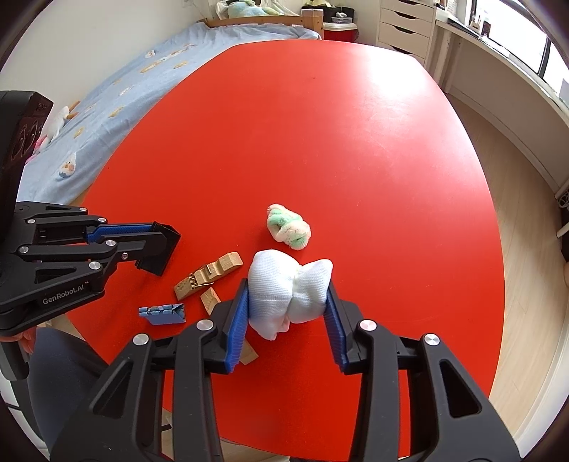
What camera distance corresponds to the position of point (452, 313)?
12.0cm

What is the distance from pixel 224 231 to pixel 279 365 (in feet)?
0.357

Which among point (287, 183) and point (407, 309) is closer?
point (407, 309)

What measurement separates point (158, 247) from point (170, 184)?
0.092 m

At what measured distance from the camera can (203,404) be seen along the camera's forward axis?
0.040m

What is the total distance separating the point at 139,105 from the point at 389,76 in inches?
24.59

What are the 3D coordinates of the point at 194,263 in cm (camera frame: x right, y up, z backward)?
(-7.1, -2.6, -16.2)

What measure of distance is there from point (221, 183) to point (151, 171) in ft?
0.350

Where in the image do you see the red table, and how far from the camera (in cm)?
(320,142), 20.8 cm

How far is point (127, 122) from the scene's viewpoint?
43.7 centimetres

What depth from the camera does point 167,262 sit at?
0.164 metres

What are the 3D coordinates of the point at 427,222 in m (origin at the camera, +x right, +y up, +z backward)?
(0.122, 0.007, -0.156)

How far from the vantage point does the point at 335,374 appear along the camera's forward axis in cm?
11.6

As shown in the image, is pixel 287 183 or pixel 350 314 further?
pixel 287 183

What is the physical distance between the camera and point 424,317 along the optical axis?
124mm

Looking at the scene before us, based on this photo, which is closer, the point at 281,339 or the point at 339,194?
the point at 281,339

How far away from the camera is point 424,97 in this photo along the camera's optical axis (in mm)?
248

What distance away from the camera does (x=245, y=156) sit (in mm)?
210
